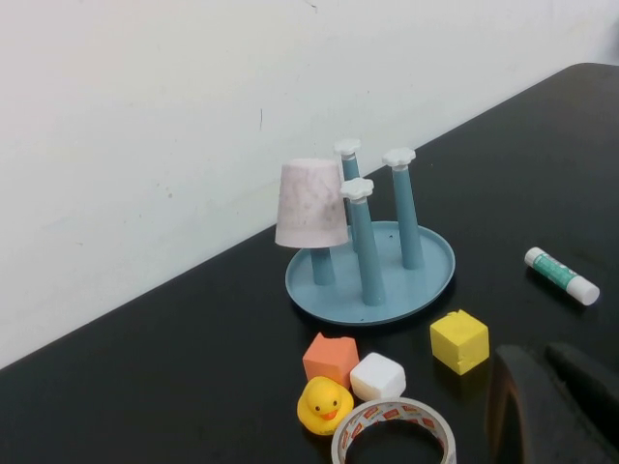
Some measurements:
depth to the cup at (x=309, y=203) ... 23.1 inches
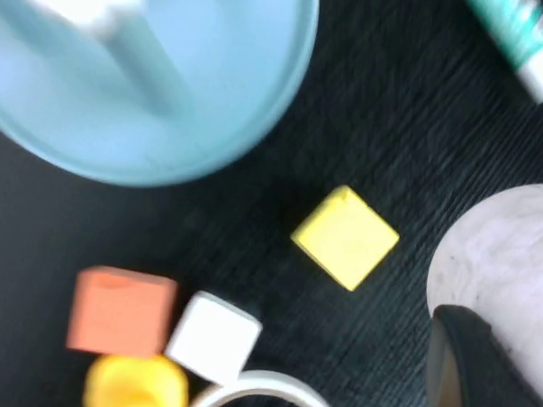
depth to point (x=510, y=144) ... 12.4 inches
